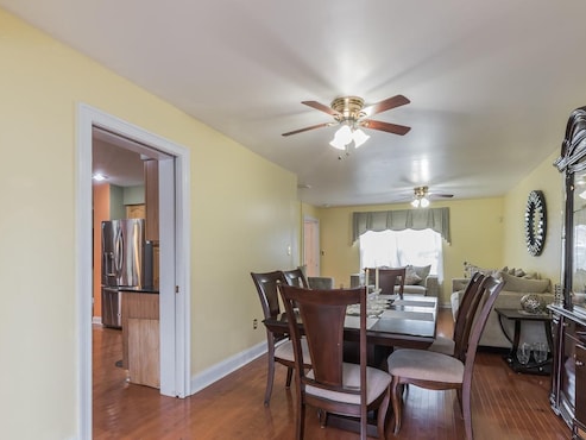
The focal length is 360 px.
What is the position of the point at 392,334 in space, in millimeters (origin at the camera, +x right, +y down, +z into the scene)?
(601, 695, 2181)

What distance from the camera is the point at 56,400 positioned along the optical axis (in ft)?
6.19

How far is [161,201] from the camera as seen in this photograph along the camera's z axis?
9.96 ft

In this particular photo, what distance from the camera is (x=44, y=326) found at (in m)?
1.83

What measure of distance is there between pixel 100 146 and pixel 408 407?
153 inches

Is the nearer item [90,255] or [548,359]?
[90,255]

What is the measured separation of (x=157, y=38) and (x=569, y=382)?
11.1 ft

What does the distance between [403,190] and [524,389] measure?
4.24m

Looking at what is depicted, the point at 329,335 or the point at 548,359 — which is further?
the point at 548,359

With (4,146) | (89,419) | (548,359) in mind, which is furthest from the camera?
(548,359)

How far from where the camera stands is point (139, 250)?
530cm

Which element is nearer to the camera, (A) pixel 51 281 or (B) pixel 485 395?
(A) pixel 51 281

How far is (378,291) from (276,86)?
2.19 metres

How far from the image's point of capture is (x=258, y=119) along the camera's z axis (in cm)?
311

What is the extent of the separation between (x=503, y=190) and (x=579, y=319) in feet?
17.8

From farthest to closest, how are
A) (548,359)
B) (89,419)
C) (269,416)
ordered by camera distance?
(548,359), (269,416), (89,419)

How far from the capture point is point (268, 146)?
3.95 meters

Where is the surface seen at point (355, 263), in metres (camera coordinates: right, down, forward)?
(1.61, 1.12, 9.24)

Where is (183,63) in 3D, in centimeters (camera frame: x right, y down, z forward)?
(-68, -96, 217)

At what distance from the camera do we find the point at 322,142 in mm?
3776

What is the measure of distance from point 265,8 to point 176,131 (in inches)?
59.2

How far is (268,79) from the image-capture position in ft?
7.78

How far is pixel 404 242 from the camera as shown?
29.0 feet
